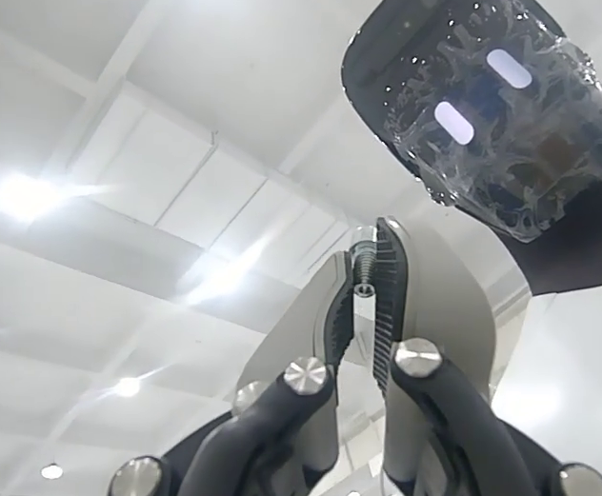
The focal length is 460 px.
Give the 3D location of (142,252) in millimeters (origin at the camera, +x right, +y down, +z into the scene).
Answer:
(-1533, 30, 4779)

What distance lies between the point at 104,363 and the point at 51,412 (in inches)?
38.60

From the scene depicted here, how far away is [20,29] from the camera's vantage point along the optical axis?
3.60m

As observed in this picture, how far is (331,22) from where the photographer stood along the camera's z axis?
3553mm

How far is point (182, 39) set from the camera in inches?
144.05

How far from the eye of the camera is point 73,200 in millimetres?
4357

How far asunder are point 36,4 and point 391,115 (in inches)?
162.22

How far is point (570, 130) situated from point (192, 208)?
4.45 m

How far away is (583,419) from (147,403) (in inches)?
246.69

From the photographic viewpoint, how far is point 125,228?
461.8cm

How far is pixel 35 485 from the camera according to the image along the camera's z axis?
6202mm

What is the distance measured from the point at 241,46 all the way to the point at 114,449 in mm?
5317

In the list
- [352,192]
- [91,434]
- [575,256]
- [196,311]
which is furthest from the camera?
[91,434]

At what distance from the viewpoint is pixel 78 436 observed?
5.92m

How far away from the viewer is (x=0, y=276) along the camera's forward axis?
4.53 meters

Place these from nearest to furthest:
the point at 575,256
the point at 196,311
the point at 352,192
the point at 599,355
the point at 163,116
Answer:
the point at 599,355
the point at 575,256
the point at 163,116
the point at 352,192
the point at 196,311

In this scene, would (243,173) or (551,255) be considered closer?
(551,255)

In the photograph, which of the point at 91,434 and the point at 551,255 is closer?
the point at 551,255

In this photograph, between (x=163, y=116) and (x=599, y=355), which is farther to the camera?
(x=163, y=116)

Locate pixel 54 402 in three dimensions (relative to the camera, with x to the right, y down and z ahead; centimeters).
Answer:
(-279.7, 177.2, 549.1)

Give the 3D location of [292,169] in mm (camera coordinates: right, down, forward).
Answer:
(-5, -759, 4372)

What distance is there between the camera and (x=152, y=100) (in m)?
3.90

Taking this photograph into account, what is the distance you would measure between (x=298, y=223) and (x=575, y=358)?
14.538ft
